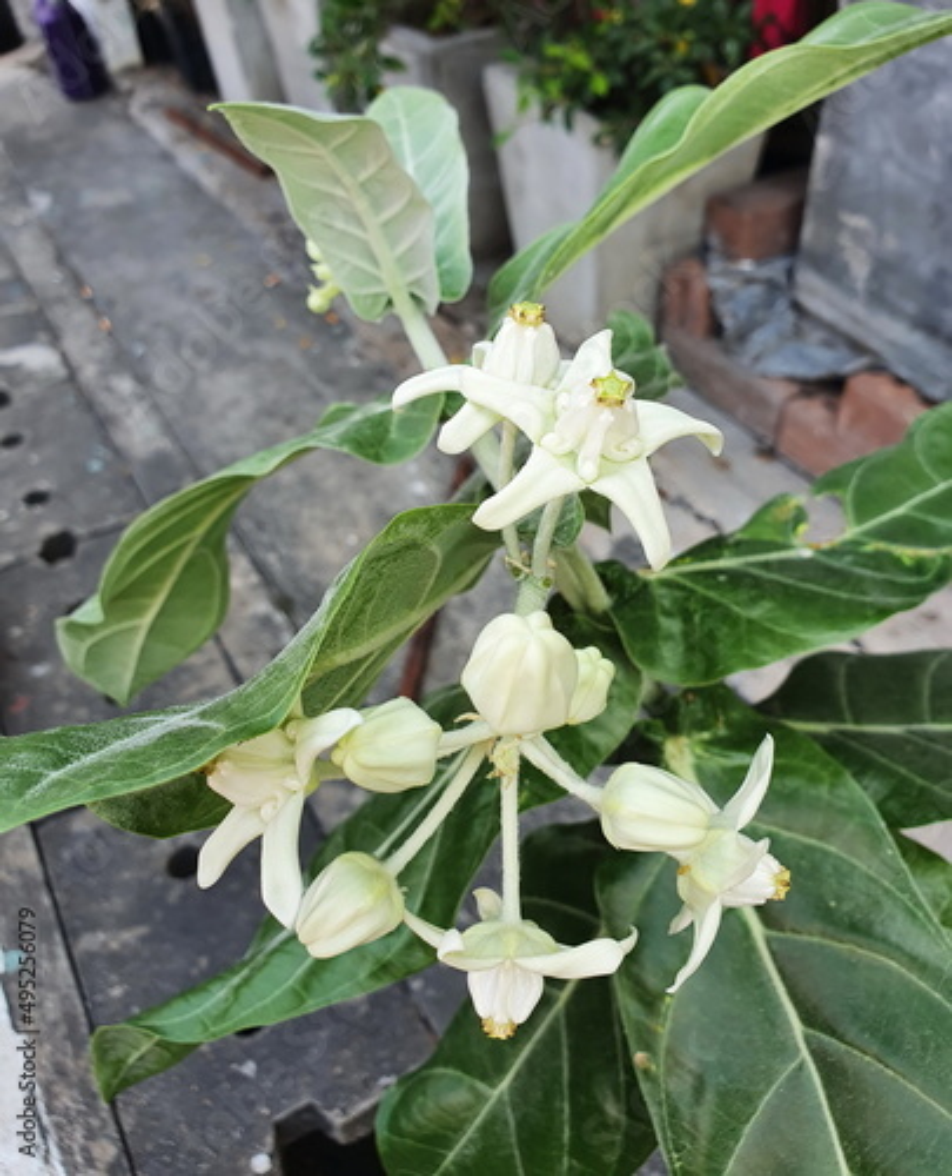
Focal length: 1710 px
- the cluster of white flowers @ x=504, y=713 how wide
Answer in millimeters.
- About 82 millimeters.
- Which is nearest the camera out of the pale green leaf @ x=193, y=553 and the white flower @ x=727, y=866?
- It looks like the white flower is nearer.
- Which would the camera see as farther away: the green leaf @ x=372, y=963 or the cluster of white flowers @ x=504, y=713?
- The green leaf, it's more distant.
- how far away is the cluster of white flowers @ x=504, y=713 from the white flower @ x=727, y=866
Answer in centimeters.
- ~4.3 centimeters
